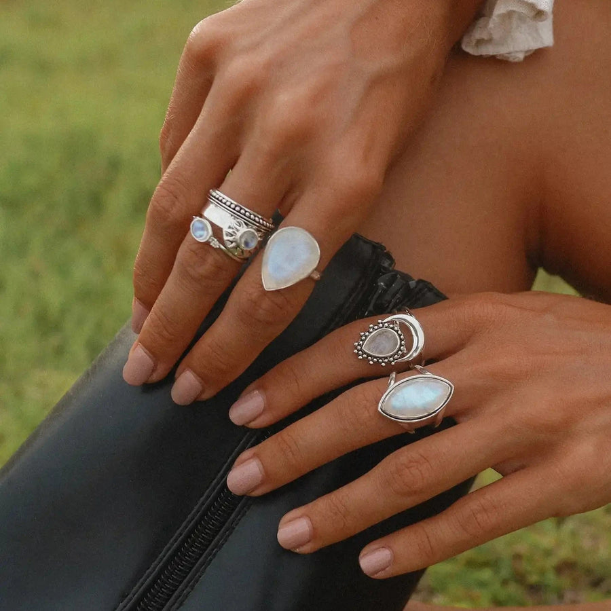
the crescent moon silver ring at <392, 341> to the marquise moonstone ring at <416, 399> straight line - 20mm
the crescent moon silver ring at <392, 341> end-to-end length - 22mm
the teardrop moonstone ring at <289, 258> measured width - 19mm
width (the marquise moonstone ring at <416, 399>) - 24mm
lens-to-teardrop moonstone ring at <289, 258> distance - 357mm
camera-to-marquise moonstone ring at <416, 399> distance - 366mm
